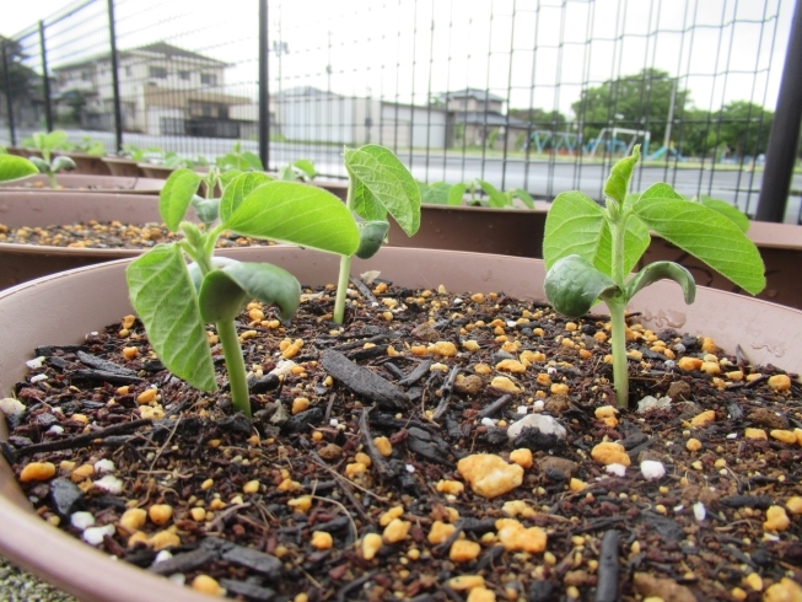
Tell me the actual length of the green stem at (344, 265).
6.9 cm

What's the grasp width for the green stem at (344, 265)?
0.4 cm

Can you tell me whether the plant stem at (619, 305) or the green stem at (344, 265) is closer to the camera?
The plant stem

